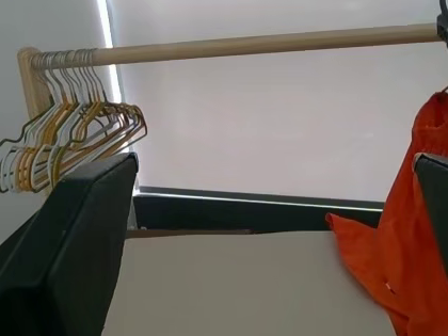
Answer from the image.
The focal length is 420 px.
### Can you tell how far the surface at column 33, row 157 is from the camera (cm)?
64.0 cm.

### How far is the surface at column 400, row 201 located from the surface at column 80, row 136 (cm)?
50.3 cm.

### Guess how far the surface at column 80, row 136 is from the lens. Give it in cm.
67.8 cm.

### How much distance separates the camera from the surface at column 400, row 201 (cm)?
59.8 cm.

